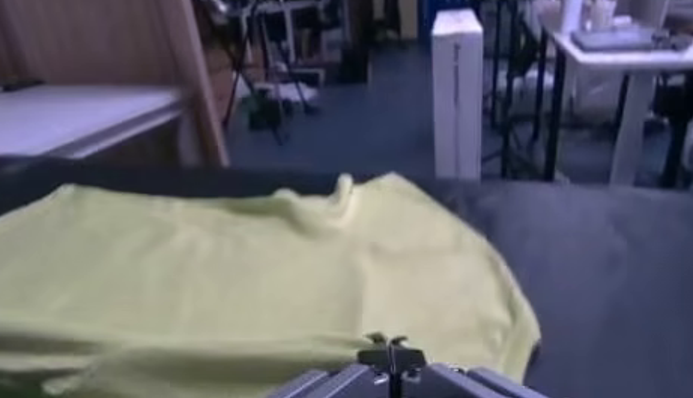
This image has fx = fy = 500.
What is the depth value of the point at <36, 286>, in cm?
44.9
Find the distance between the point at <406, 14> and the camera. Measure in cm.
722.9
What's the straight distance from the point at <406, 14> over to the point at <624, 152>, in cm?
638.3
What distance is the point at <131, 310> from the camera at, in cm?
40.2
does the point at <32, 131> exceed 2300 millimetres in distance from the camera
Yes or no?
No.
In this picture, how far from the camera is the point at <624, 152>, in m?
1.351
